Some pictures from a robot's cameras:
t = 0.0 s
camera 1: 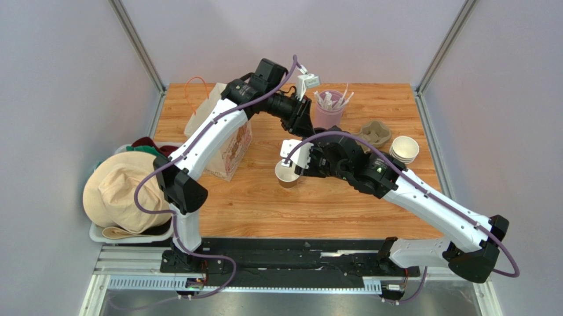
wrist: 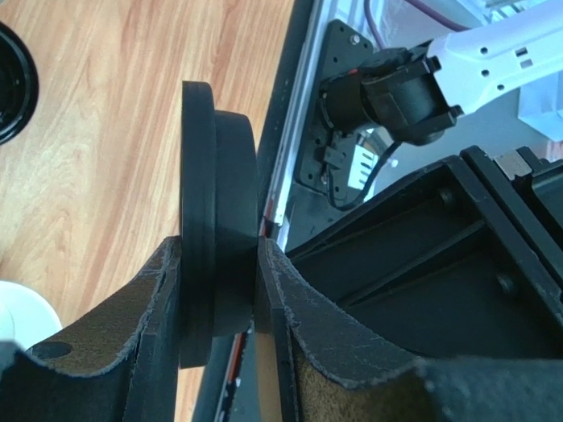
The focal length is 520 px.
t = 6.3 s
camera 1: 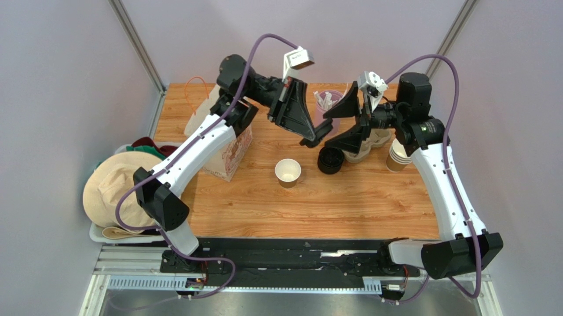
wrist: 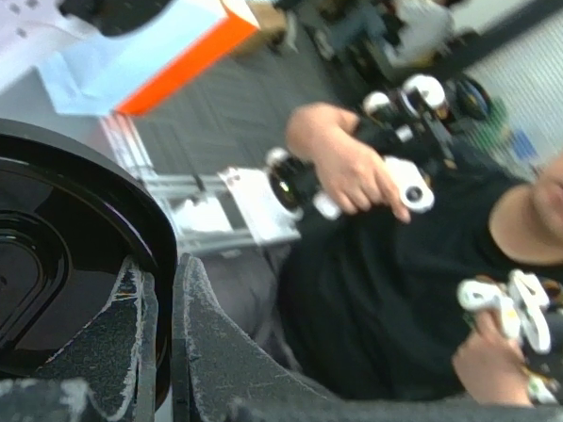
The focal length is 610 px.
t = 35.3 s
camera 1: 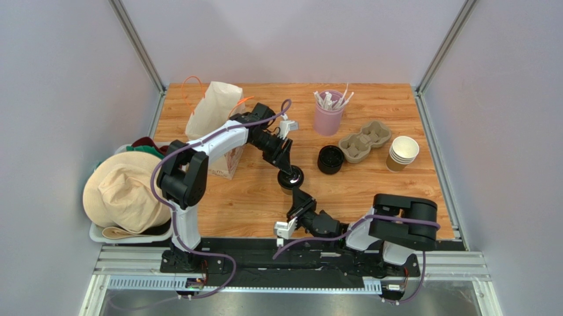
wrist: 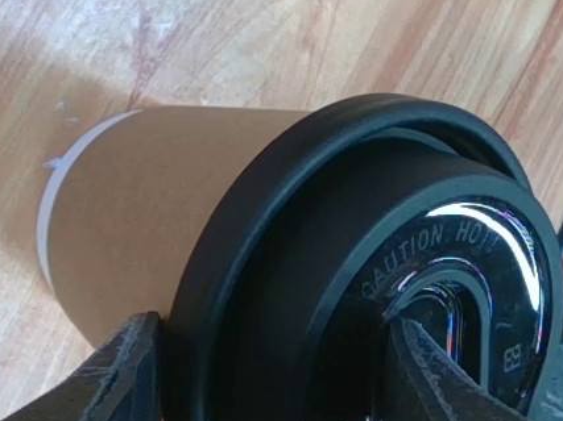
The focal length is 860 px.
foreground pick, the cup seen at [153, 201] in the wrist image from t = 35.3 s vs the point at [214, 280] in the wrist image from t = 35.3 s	the point at [214, 280] in the wrist image from t = 35.3 s
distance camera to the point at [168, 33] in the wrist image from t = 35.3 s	22.2 cm
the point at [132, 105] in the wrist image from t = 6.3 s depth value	101.1 cm
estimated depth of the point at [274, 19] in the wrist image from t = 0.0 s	55.3 cm
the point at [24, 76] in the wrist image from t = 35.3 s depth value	20.1 cm
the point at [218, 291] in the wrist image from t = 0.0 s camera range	13.3 cm
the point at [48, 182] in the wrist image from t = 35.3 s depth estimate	21.0 cm
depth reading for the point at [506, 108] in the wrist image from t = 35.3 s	31.5 cm
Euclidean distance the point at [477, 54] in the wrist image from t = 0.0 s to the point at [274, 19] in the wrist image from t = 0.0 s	21.5 cm
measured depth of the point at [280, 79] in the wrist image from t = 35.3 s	24.7 cm
